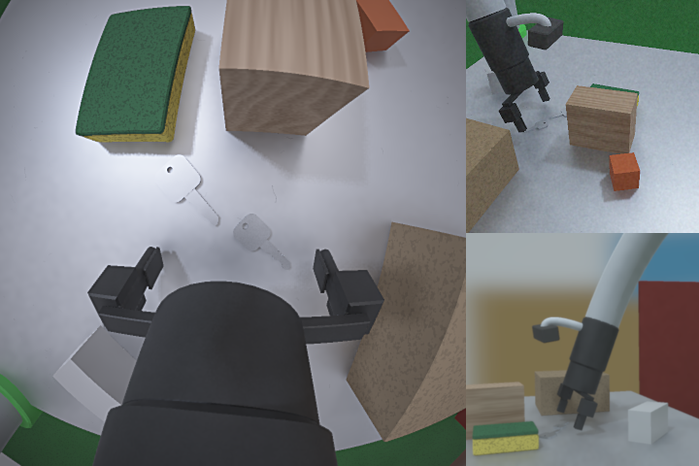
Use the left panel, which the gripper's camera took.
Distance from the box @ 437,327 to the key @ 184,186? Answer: 168 millimetres
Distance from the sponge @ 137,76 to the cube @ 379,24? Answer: 156 millimetres
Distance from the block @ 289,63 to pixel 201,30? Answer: 119 millimetres
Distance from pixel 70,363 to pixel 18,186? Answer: 144 millimetres
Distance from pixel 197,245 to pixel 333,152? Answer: 107 millimetres
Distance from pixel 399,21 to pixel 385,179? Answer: 122 millimetres
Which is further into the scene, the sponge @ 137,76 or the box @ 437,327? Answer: the sponge
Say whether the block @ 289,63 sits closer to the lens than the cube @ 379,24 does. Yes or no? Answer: yes
